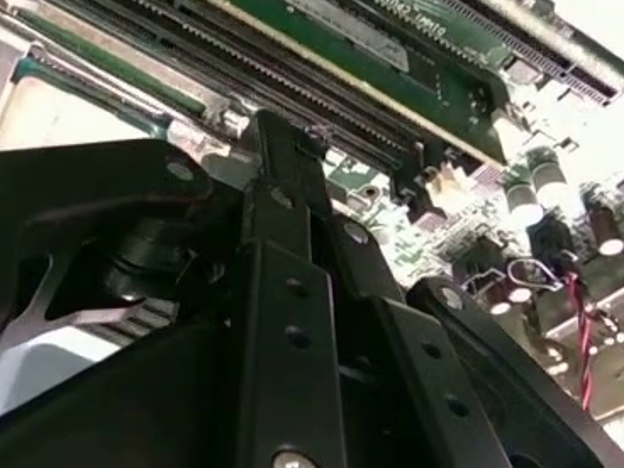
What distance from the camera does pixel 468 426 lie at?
0.278 feet

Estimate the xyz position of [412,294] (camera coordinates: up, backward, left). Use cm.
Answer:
(-1.1, -12.4, -1.8)

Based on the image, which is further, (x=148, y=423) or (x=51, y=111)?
(x=51, y=111)

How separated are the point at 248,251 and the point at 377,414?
0.092 feet

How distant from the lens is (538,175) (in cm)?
18.2

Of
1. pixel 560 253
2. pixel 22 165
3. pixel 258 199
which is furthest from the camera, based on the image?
pixel 560 253

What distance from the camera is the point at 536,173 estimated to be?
0.18 meters

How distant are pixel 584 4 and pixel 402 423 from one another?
0.05 meters

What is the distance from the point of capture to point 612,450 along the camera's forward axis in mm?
100

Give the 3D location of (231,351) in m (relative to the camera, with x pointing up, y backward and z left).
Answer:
(-0.014, -0.081, 0.010)

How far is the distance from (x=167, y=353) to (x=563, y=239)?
143 millimetres

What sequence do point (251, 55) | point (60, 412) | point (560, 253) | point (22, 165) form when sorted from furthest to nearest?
point (560, 253)
point (251, 55)
point (22, 165)
point (60, 412)

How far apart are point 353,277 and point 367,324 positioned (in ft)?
0.04

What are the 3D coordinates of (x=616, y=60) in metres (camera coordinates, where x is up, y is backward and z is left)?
(0.021, -0.082, -0.036)

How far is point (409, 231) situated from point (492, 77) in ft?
0.19

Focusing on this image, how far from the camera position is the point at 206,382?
0.259 feet

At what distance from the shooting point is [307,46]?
0.408ft

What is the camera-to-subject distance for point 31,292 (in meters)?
0.09

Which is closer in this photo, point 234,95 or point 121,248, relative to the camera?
point 121,248

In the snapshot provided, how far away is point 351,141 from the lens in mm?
173

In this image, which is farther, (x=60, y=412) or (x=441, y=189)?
(x=441, y=189)

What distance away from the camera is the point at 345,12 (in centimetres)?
14.0

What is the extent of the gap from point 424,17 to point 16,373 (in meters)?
0.18
